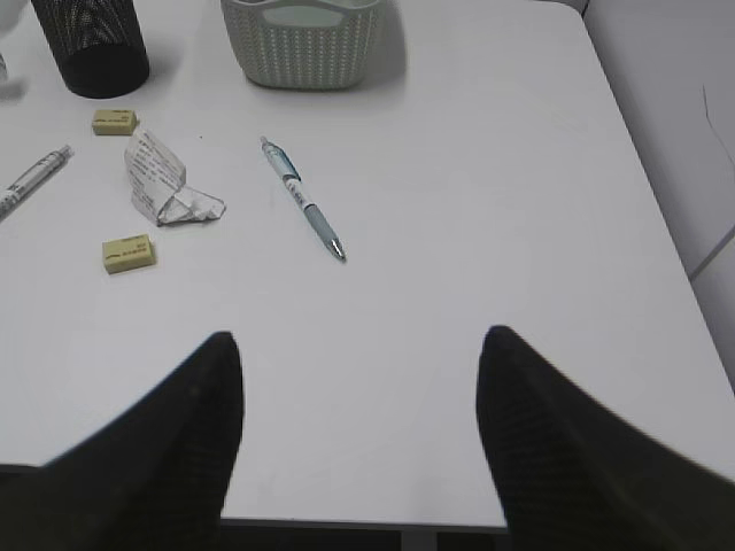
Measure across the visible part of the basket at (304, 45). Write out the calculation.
Actual size ≈ 12.9 cm
Edge pixels: (231, 44), (374, 44)
Size in pixels = 374 - 231 = 143 px
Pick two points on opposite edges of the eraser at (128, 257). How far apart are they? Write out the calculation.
Actual size ≈ 2.2 cm
Edge pixels: (124, 239), (131, 269)
Size in pixels = √((131 - 124)² + (269 - 239)²) = 31 px
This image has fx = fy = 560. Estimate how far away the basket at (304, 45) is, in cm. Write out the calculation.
Depth = focal length · actual size / size in pixels = 560 · 12.9 / 143 = 50.5 cm
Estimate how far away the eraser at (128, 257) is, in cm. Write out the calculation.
Depth = focal length · actual size / size in pixels = 560 · 2.2 / 31 = 39.7 cm
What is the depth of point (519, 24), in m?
0.64
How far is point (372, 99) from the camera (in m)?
0.54
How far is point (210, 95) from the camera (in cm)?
52.9
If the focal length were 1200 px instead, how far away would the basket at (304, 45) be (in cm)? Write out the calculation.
Depth = focal length · actual size / size in pixels = 1200 · 12.9 / 143 = 108.3 cm
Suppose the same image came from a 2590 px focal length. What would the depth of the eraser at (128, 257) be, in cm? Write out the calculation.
Depth = focal length · actual size / size in pixels = 2590 · 2.2 / 31 = 183.8 cm
